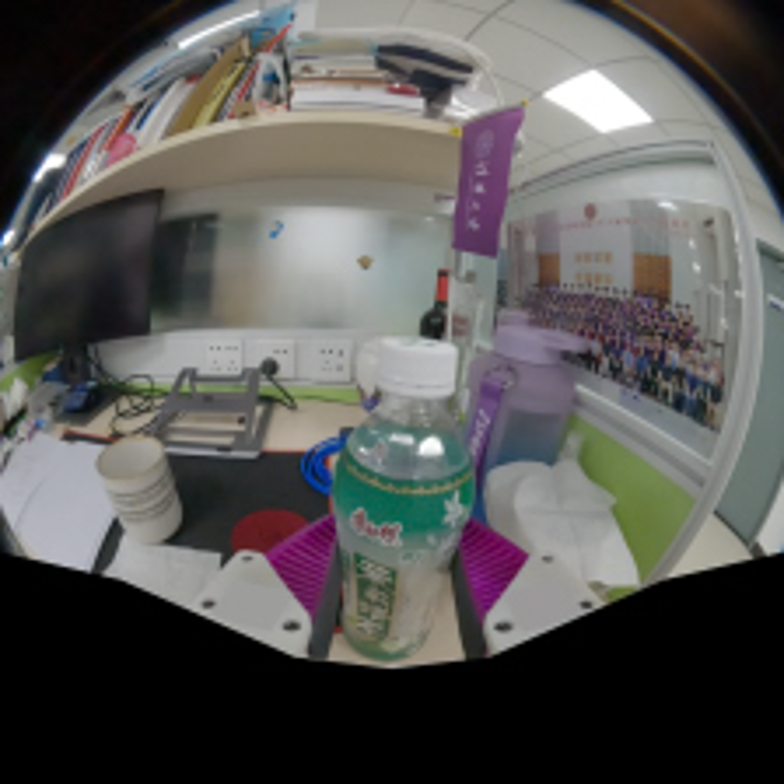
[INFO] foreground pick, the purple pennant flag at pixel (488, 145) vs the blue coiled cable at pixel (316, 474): The purple pennant flag.
